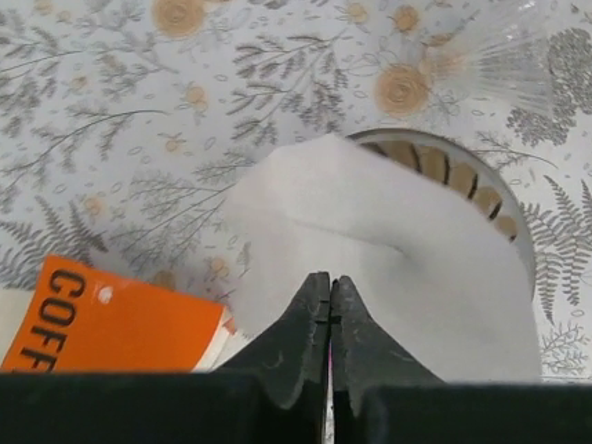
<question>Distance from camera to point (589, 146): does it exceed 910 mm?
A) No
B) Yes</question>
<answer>A</answer>
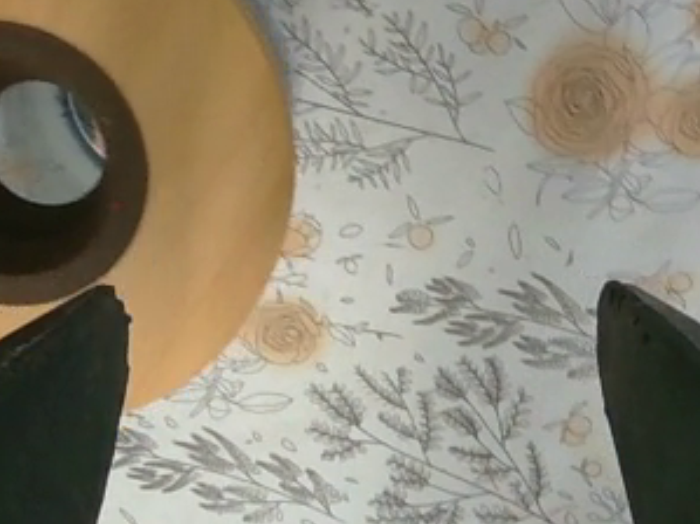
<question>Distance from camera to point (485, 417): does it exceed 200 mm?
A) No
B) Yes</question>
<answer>B</answer>
